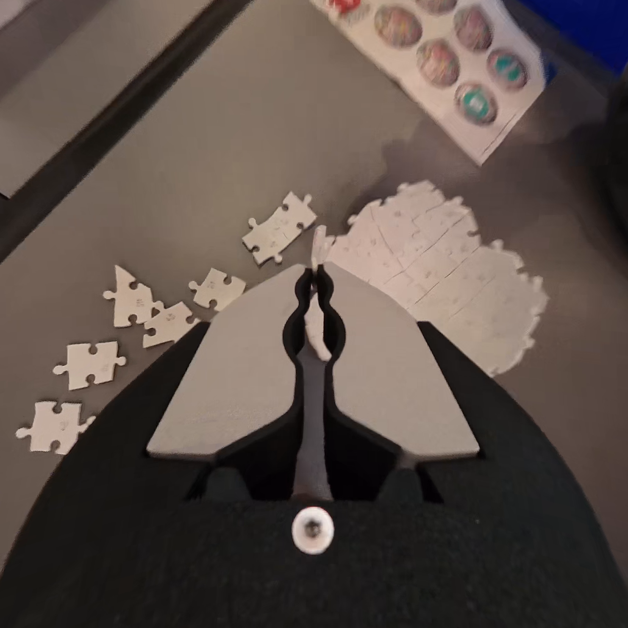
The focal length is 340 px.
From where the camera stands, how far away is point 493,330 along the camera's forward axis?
0.655 ft

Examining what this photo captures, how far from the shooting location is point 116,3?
0.248m

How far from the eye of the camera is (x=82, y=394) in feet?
0.734

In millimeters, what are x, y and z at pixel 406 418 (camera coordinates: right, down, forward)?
(19, 21, 70)

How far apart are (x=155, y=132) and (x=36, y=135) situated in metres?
0.077

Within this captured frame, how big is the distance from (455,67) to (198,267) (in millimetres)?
297

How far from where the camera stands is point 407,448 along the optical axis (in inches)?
2.56

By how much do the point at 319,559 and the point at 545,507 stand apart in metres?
0.038

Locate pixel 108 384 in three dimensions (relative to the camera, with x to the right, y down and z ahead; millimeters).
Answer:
(-134, 44, 227)

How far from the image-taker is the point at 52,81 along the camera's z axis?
0.772ft

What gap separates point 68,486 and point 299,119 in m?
0.283

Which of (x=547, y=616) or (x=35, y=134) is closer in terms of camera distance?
(x=547, y=616)

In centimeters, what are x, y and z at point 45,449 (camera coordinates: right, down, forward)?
(-16.3, 8.1, 21.5)

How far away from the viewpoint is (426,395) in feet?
0.245

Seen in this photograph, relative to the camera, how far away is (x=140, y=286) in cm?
23.4

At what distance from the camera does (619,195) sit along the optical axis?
11.72 inches

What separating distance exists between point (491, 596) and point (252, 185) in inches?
10.27

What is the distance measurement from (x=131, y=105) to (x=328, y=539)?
30.2 cm

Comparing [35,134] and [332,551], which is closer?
[332,551]

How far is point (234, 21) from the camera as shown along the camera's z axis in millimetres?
265
